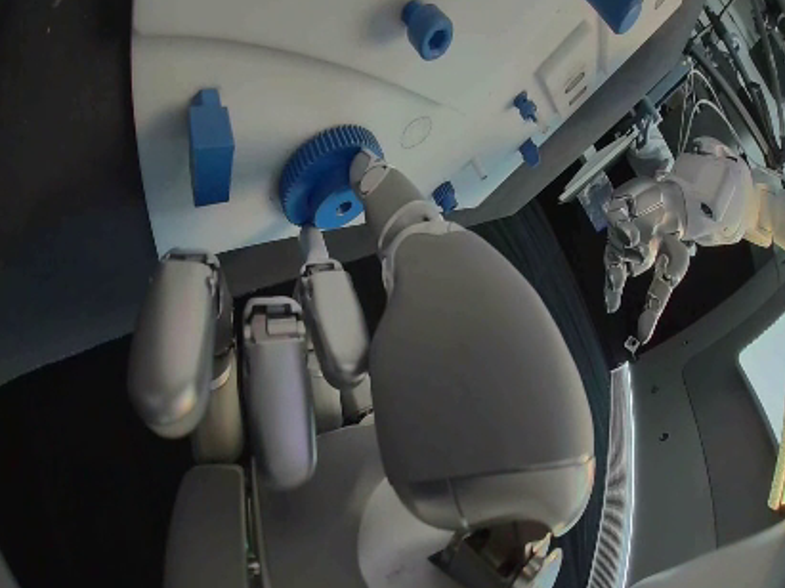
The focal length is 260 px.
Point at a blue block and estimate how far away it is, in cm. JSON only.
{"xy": [211, 146], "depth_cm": 5.7}
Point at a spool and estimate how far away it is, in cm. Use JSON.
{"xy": [428, 27], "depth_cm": 6.1}
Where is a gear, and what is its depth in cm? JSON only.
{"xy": [329, 176], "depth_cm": 11.8}
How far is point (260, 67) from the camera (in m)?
0.070
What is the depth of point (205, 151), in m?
0.057
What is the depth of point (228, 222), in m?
0.124
